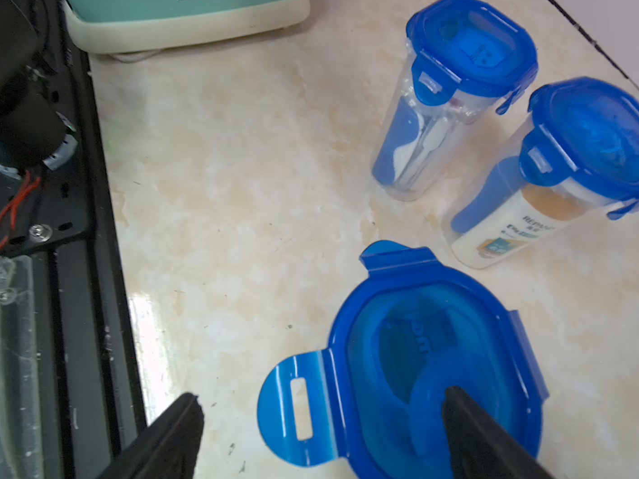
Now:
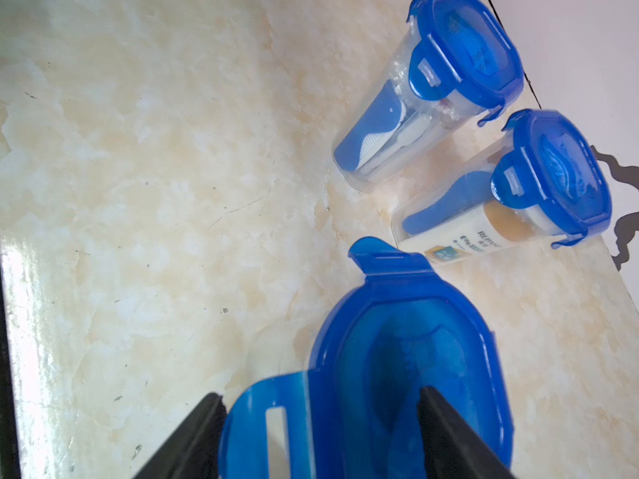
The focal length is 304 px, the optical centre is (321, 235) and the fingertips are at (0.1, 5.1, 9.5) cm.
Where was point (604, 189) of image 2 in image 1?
out of view
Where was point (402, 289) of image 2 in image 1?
[404, 278]
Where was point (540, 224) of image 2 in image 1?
[584, 197]
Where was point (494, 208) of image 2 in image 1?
[531, 190]
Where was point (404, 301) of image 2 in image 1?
[408, 288]
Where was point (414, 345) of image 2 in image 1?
[427, 328]
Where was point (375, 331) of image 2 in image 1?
[381, 315]
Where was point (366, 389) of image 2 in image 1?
[377, 364]
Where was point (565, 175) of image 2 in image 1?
[606, 139]
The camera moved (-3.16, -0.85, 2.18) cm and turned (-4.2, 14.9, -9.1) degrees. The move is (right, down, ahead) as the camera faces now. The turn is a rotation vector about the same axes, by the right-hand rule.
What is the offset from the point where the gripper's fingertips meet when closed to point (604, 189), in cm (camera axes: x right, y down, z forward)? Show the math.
Same point in image 1: out of view, so can't triangulate
Estimated depth ≈ 20.9 cm
Right of the camera ≈ 19.5 cm
Down from the camera ≈ -2.9 cm
From the fingertips = (right, down, depth) − fingertips = (19.5, -2.9, 20.9) − (0.1, 5.1, 9.5) = (19.4, -8.0, 11.4) cm
Between the fingers? no
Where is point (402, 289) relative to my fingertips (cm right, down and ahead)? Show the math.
Same point in image 1: (404, 278)
Lens distortion: small
Corrected for the turn = (404, 278) rotated by (4.2, -14.9, 9.1) degrees = (317, 260)
Parallax in x = 317 − 402 = -85 px
Pixels from centre = 317 − 321 = -4 px
Depth = (focal length × move right − pixels from centre × move ahead) ÷ parallax = (304 × (-3.16) − (-4) × 2.18) ÷ (-85) = (-960.64 − (-8.72)) ÷ (-85) = -951.92 ÷ (-85) = 11.2 cm
Right of the camera = (x − centre x) × depth ÷ focal length = (402 − 321) × 11.2 ÷ 304 = 3.0 cm
Down from the camera = (y − centre y) × depth ÷ focal length = (289 − 235) × 11.2 ÷ 304 = 2.0 cm
From the fingertips = (right, down, depth) − fingertips = (3.0, 2.0, 11.2) − (0.1, 5.1, 9.5) = (2.9, -3.1, 1.7) cm
Between the fingers? no
